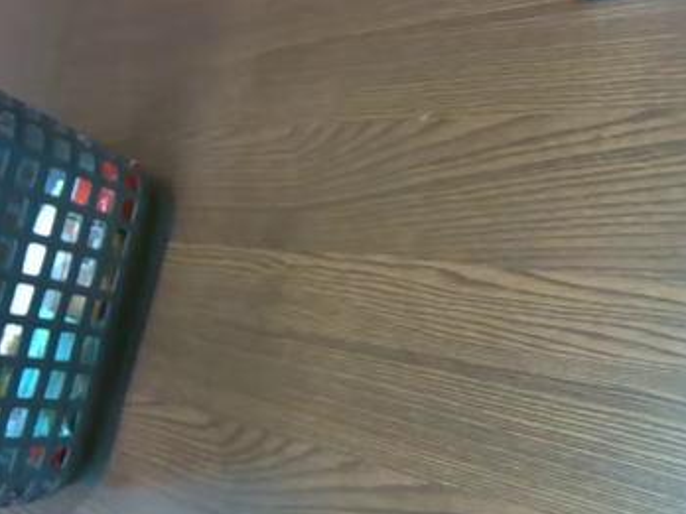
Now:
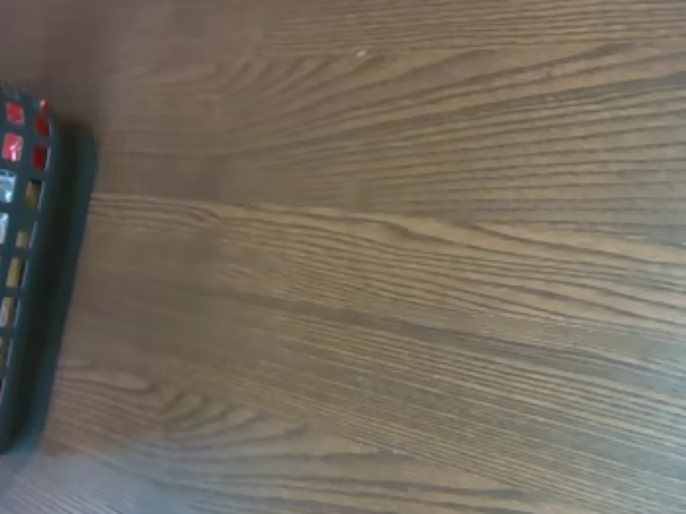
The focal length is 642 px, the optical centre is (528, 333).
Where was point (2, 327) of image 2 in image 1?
[83, 363]
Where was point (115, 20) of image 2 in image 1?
[200, 90]
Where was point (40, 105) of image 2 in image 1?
[131, 164]
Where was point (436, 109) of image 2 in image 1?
[492, 166]
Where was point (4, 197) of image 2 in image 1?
[94, 245]
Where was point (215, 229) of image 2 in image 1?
[282, 275]
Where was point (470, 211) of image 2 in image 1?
[522, 258]
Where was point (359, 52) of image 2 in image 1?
[422, 116]
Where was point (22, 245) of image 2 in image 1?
[105, 288]
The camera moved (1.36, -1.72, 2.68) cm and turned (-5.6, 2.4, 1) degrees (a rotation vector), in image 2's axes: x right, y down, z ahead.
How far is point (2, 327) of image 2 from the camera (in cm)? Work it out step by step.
Match in image 1: (83, 363)
Lens distortion: too large to triangulate
Depth by eye ≈ 56.2 cm
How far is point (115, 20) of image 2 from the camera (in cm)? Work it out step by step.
Match in image 1: (200, 90)
Lens distortion: small
With the camera's turn undone = (200, 90) rotated by (5.6, -2.4, -1) degrees = (145, 15)
Parallax in x = 145 − 115 = 30 px
Pixels from centre = 145 − 528 = -383 px
Depth = (focal length × move right − pixels from centre × move ahead) ÷ parallax = (642 × 1.36 − (-383) × 2.68) ÷ 30 = (873.12 − (-1026.44)) ÷ 30 = 1899.56 ÷ 30 = 63.3 cm
